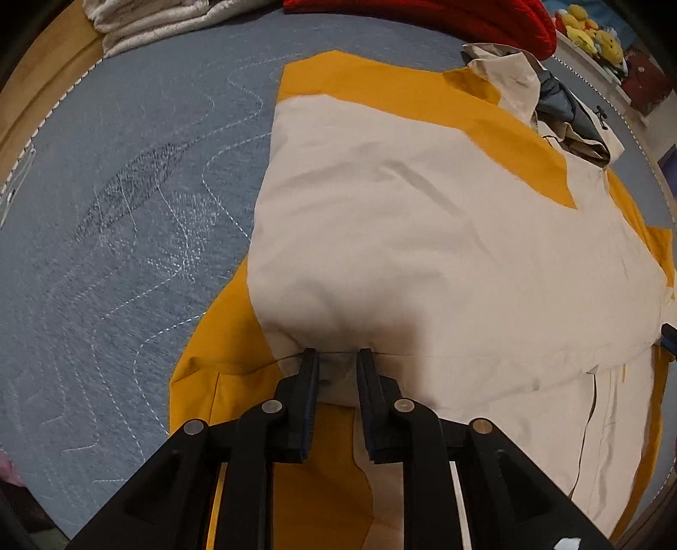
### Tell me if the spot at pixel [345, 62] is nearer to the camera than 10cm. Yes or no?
No

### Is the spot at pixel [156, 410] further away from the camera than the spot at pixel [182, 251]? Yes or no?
No

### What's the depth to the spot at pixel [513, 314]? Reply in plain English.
The camera is 12.3cm from the spot at pixel [513, 314].

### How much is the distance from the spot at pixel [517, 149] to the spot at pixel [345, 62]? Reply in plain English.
I'd say 15.2cm.

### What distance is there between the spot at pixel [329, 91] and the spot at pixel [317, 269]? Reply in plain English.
Looks like 12.7cm.

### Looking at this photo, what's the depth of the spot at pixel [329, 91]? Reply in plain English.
Looks like 14.0cm.

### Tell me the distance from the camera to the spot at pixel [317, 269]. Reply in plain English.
11.4cm from the camera.

